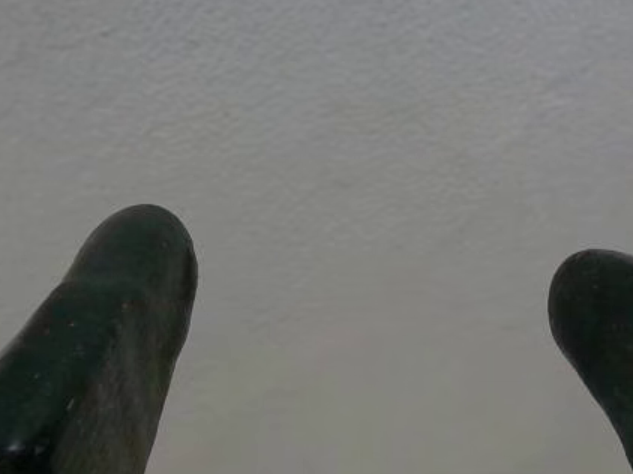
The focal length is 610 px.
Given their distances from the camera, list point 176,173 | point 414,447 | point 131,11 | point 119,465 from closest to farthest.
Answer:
1. point 119,465
2. point 131,11
3. point 176,173
4. point 414,447

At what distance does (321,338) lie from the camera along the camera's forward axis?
345 millimetres

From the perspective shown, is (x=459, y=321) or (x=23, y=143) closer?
(x=23, y=143)

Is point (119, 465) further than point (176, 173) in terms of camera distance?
No

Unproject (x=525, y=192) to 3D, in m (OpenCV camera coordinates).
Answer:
(0.115, -0.024, 0.331)

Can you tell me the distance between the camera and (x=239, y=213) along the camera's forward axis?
27.8cm

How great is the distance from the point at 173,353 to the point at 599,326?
0.212 ft

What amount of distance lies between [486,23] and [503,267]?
0.156m

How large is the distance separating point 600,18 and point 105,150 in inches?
8.98

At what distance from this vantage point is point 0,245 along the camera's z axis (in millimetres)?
248

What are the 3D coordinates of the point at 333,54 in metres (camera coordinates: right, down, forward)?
(0.007, -0.073, 0.246)

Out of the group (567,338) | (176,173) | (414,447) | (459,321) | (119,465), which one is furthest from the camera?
(414,447)

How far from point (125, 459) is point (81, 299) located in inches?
0.81

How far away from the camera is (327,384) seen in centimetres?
37.1

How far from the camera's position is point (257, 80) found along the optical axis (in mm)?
242

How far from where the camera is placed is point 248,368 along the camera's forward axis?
34.0cm

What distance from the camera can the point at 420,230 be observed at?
1.055 feet

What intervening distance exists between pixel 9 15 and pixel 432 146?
182 mm

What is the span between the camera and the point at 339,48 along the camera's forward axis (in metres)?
0.245

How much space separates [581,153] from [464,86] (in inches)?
3.80

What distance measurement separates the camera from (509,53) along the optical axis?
0.273m

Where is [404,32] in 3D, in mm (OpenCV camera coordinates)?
(36, -85, 250)

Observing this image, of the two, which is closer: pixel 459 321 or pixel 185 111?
pixel 185 111
